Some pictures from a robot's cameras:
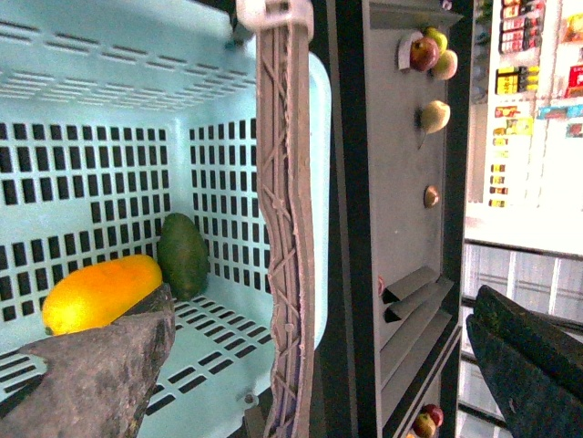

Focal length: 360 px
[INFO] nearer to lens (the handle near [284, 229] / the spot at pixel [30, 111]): The handle near [284, 229].
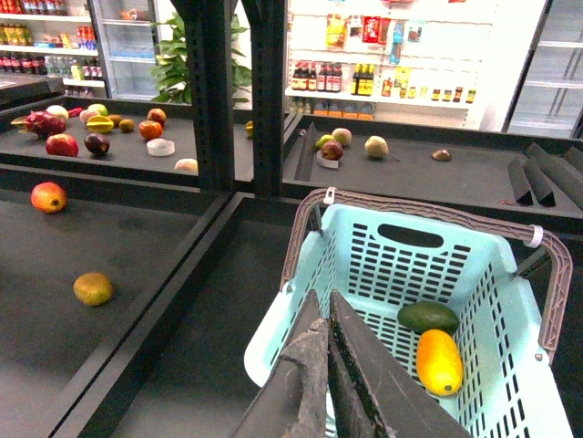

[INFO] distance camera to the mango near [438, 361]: 51.7 cm.
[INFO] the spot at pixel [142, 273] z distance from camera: 76.2 cm.
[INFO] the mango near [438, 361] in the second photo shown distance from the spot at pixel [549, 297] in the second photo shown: 20.3 cm.
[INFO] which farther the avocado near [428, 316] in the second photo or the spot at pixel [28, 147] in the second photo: The spot at pixel [28, 147] in the second photo.
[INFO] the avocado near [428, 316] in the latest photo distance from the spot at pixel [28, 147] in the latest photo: 148.8 cm.
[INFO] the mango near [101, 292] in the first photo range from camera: 32.9 cm.
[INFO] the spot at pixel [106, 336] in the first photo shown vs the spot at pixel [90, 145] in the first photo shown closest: The spot at pixel [106, 336] in the first photo shown.
